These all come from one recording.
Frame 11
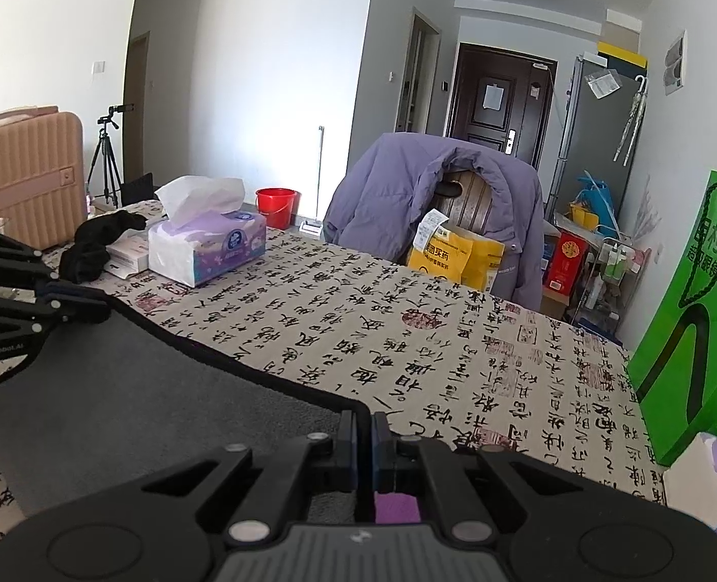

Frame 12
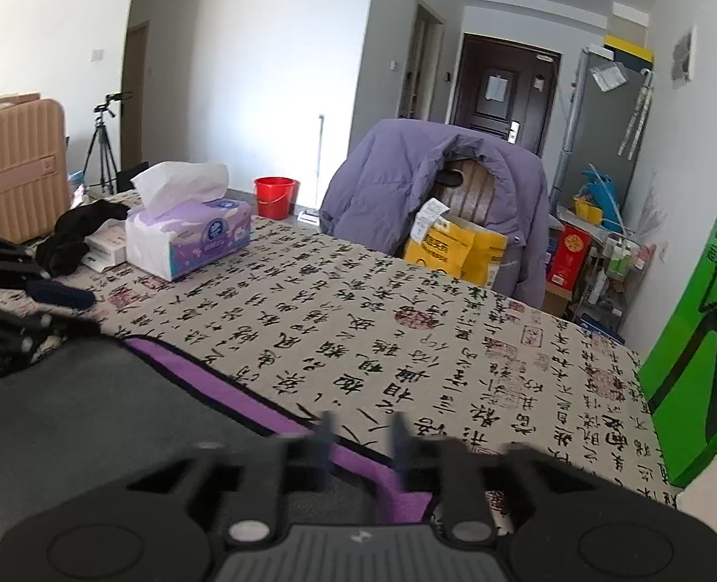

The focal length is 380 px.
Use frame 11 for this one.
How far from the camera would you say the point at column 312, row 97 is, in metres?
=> 2.603 m.
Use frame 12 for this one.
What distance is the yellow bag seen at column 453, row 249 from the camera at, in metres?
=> 0.631 m.
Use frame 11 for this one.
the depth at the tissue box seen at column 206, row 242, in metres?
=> 0.413 m.
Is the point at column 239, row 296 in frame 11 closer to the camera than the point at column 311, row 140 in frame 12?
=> Yes.
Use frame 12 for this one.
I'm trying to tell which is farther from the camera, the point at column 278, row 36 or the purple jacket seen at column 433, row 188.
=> The point at column 278, row 36.
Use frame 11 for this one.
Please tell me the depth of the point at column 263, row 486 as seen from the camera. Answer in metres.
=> 0.066 m.
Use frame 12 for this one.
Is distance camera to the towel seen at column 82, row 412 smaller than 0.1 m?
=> No.
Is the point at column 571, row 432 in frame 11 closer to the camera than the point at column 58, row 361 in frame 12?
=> No.
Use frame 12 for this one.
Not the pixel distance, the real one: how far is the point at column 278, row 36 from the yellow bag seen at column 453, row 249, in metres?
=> 2.812 m.
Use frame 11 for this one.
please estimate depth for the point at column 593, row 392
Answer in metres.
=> 0.327 m.
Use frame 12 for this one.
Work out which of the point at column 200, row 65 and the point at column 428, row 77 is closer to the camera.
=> The point at column 200, row 65.
